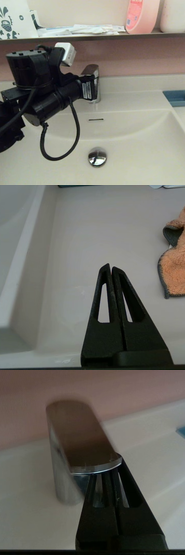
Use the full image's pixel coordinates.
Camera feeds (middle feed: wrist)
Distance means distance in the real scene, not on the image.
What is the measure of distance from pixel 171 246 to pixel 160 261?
0.045 meters

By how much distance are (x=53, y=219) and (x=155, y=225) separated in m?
0.194

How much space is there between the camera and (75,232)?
0.989 feet

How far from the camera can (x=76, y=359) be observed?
6.95 inches

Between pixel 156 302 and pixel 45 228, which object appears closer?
pixel 156 302

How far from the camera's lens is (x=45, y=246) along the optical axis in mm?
267

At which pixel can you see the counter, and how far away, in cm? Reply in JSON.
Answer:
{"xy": [94, 231], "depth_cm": 29.5}

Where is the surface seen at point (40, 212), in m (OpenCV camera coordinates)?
(-0.078, -0.098, 0.252)

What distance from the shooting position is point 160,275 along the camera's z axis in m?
0.222

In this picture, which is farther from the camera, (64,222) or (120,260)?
(64,222)

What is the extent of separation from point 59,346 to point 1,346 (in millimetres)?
60

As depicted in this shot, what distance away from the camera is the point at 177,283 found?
211 mm

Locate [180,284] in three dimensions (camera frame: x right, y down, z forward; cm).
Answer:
(11.5, 0.9, 21.0)

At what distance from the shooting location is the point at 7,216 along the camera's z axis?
1.181 ft

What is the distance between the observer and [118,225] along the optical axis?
298 mm

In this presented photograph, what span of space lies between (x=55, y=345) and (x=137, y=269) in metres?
0.146

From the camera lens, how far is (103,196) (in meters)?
0.366
